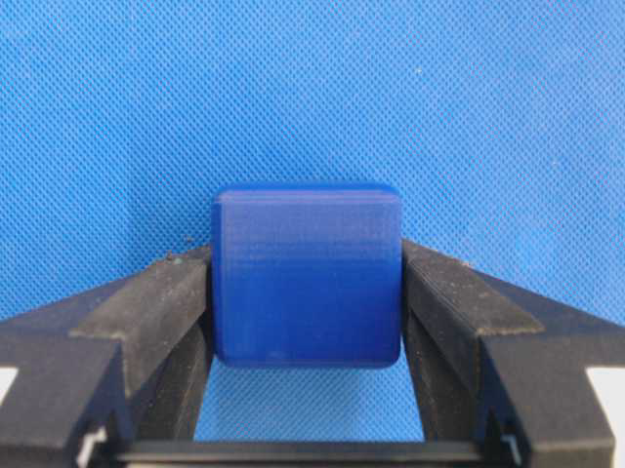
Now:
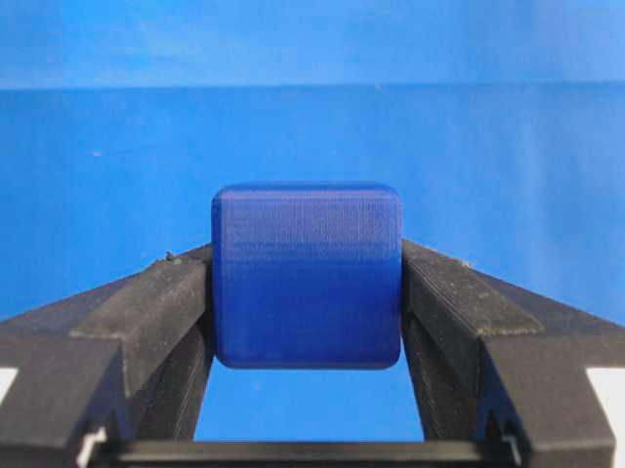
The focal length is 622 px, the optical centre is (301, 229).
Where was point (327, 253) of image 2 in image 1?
moved
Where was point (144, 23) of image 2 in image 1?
out of view
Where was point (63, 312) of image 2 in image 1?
on the gripper
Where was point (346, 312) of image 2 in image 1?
moved
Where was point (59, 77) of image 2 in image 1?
out of view
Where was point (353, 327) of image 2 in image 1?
moved
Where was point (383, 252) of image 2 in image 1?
moved
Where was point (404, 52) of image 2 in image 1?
out of view
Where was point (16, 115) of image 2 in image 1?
out of view
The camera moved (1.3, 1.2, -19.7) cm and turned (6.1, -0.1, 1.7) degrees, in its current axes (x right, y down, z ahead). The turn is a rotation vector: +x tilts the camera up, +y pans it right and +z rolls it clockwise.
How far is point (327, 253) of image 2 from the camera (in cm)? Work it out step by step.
In image 1: it moved, so can't triangulate
Estimated depth ≈ 13.7 cm
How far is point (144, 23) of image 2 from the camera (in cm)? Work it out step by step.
In image 1: out of view, so can't triangulate
Estimated depth ≈ 36.1 cm
